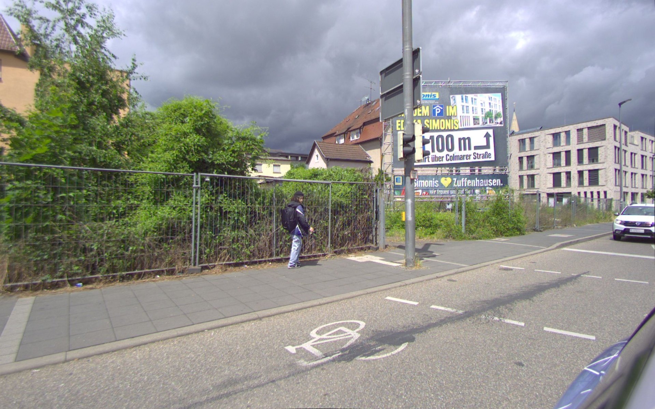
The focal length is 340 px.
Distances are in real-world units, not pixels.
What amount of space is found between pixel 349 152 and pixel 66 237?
26.0 m

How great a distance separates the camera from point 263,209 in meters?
8.20

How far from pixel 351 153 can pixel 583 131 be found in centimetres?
4695

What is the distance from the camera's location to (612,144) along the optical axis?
51.1 meters

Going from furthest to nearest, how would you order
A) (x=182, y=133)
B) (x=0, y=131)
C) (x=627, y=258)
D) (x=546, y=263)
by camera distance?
(x=627, y=258) > (x=546, y=263) > (x=182, y=133) > (x=0, y=131)

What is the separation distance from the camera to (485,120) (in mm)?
17262

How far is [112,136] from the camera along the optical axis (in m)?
8.67

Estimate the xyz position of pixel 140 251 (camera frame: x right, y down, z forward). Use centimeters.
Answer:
(-341, 92, 633)

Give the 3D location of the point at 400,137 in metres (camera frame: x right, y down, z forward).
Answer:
(1.70, -1.33, 7.44)

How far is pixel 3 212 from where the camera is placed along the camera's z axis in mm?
5437

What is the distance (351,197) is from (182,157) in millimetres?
4610

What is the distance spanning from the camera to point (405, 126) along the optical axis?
301 inches

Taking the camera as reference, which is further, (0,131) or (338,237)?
(338,237)

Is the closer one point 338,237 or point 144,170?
point 144,170

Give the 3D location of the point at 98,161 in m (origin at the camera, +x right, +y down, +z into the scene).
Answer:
(-5.01, -0.85, 7.56)

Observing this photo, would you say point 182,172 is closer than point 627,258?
Yes

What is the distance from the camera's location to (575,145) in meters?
55.5

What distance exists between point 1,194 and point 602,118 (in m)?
68.3

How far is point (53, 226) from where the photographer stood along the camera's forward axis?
19.1 ft

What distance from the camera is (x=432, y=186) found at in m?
17.3

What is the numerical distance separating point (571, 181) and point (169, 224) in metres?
66.8

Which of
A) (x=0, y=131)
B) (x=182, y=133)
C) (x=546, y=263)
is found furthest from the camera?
(x=546, y=263)

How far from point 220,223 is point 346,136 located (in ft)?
120
